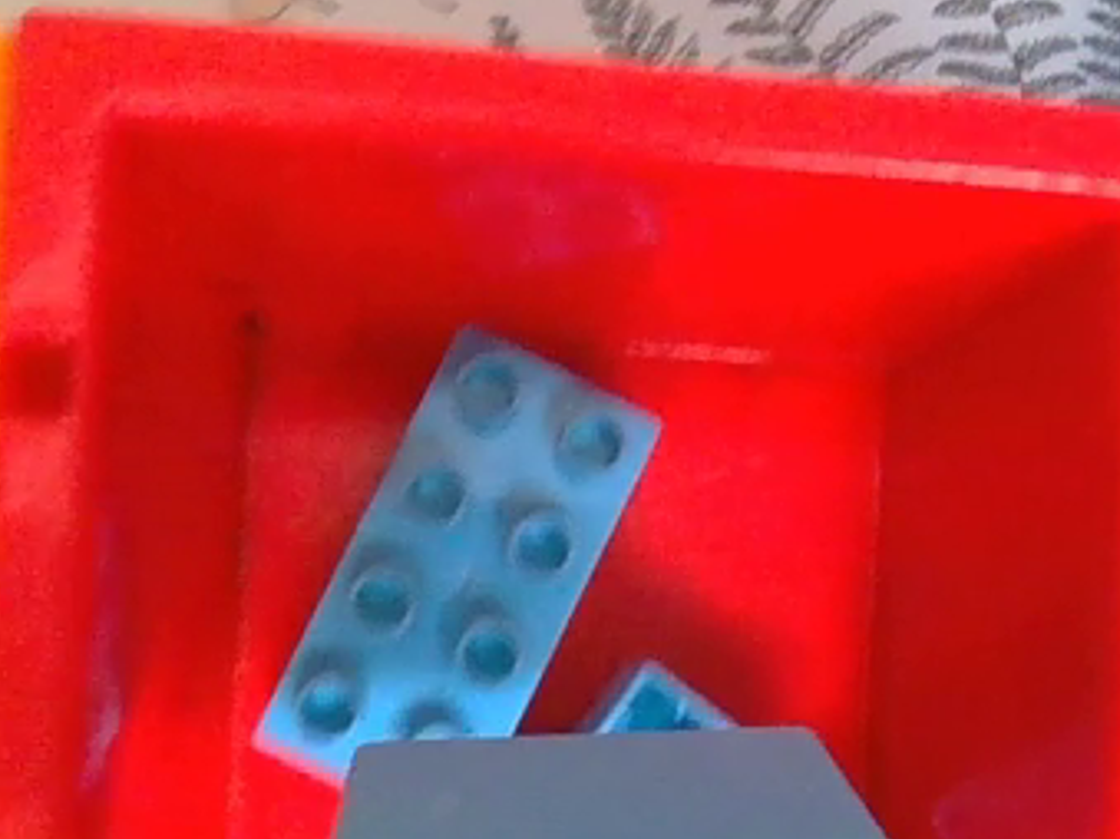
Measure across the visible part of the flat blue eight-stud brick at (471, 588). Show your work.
Actual size: about 3.1 cm
Opposite edges: (355, 530), (562, 633)
Apparent size = sqrt((562 - 355)^2 + (633 - 530)^2) = 231 px
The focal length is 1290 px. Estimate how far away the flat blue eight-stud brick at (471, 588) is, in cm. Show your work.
Depth = focal length * actual size / apparent size = 1290 * 3.1 / 231 = 17.3 cm
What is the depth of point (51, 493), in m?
0.117
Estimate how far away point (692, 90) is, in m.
0.125
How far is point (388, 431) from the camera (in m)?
0.195
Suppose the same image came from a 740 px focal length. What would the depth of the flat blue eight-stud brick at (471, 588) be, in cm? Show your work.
Depth = focal length * actual size / apparent size = 740 * 3.1 / 231 = 9.9 cm
